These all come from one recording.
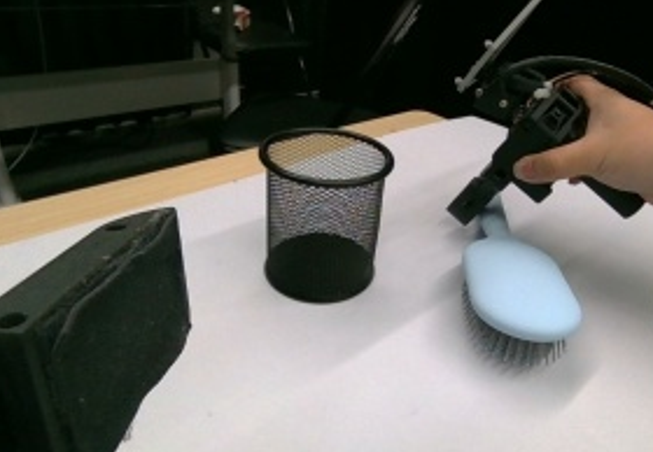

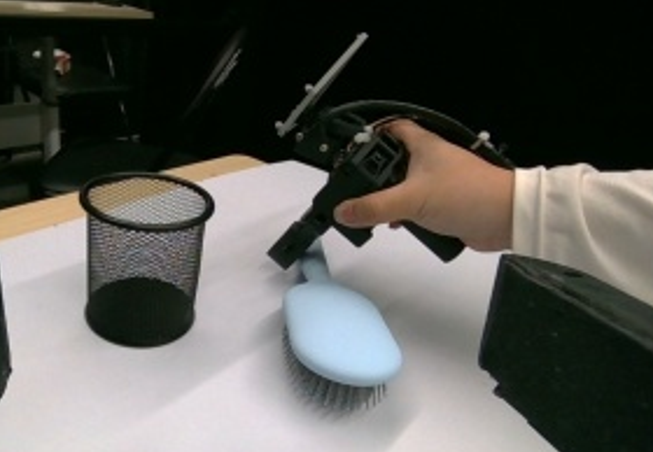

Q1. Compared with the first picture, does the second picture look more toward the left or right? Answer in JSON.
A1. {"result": "right"}

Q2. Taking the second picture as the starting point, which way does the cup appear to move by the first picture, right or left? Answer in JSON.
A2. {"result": "right"}

